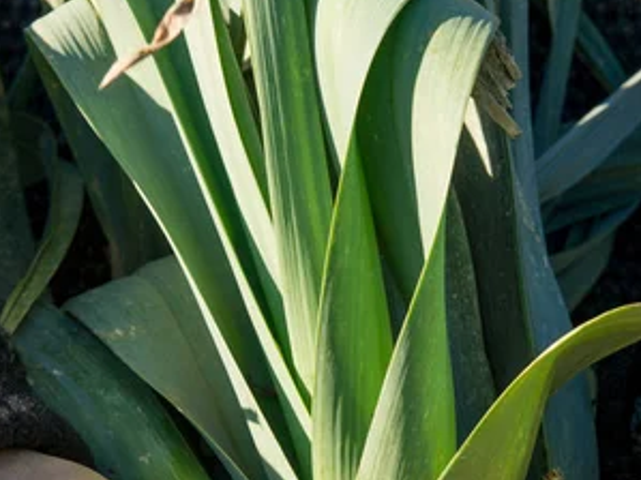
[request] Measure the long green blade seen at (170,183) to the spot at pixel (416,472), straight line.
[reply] Around 4.5 in
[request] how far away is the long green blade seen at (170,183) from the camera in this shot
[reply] Around 25.3 in
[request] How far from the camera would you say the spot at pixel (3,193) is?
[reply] Around 26.9 in
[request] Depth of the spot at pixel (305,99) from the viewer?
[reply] Around 24.7 in
